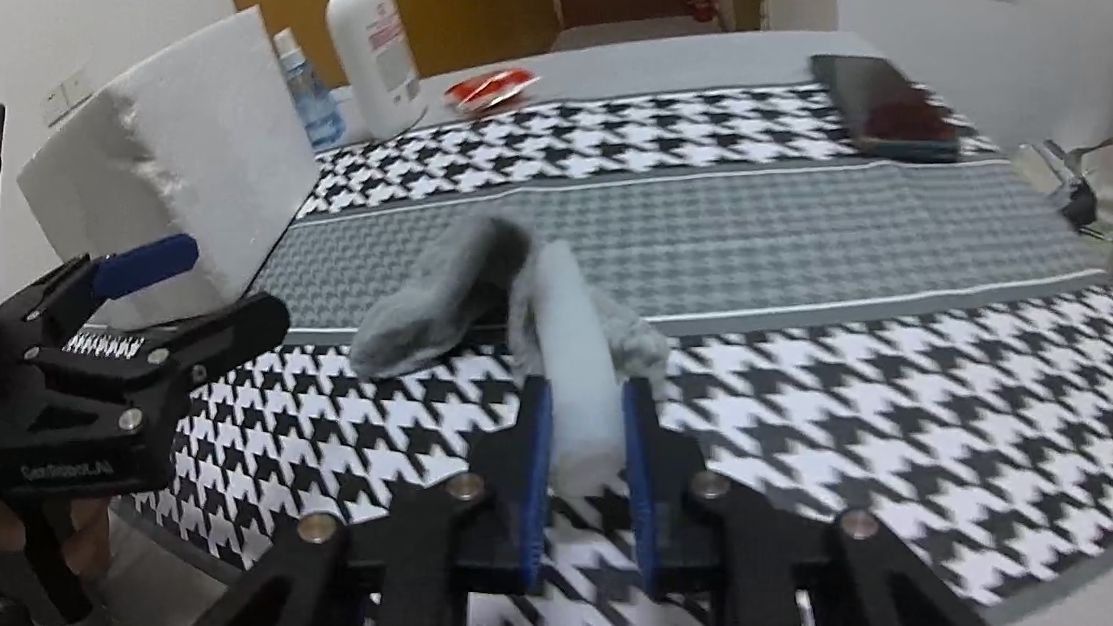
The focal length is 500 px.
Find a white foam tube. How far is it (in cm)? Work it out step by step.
Location: (573, 342)
Opposite edges: (544, 371), (612, 364)
Span in the image = √((612 − 544)² + (371 − 364)²) = 68 px
Actual span ≈ 1.9 cm
Distance from the camera = focal length × actual span ÷ span in the image = 500 × 1.9 ÷ 68 = 14.0 cm
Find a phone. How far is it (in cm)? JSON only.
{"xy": [891, 120], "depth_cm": 26.0}
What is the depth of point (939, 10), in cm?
94.5
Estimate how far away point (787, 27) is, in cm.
153.6
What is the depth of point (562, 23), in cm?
358.6
